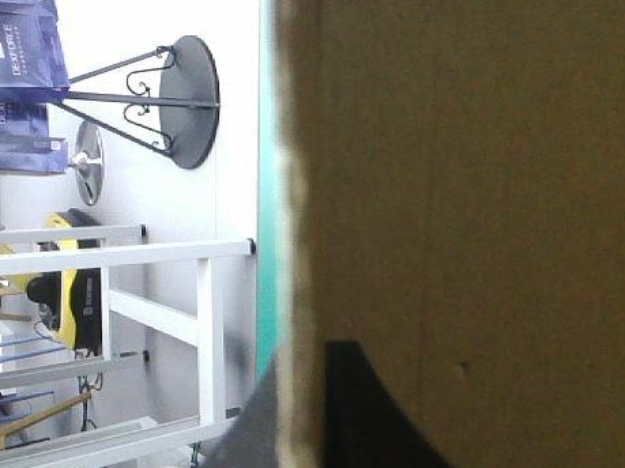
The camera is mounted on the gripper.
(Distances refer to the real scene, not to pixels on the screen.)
The segment joining pixel [259, 433] and pixel [218, 427] has a length of 353 cm.
Depth-wise, pixel [218, 427] exceeds pixel [362, 373] by 335 cm.
From the lens, pixel [259, 433] is about 9 cm away.
